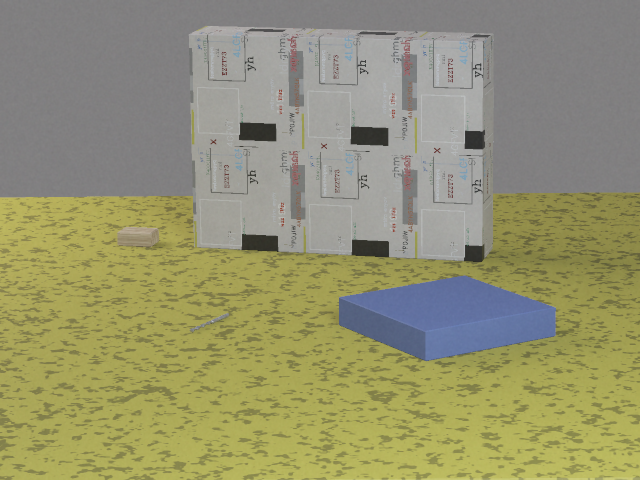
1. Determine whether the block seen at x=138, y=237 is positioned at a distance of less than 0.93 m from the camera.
No
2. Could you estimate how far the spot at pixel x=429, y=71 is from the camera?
2.13 m
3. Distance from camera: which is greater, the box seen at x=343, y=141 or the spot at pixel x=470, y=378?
The box seen at x=343, y=141
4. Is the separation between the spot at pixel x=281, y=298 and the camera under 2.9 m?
Yes
